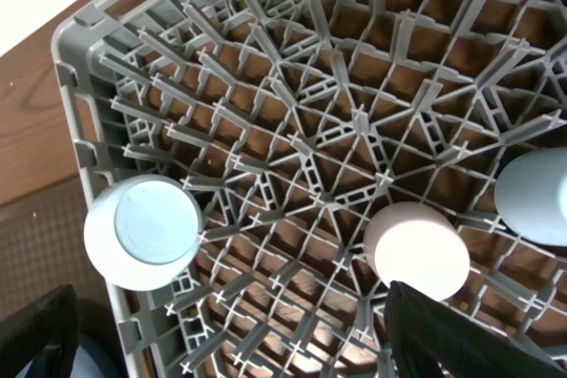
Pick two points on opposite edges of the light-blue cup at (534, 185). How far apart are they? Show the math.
Physical size ≈ 6.7 cm
Endpoints: (534, 151), (534, 240)
Size in pixels = 240 - 151 = 89 px
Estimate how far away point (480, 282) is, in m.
0.295
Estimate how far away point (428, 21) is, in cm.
30.8
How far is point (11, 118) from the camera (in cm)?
54.0
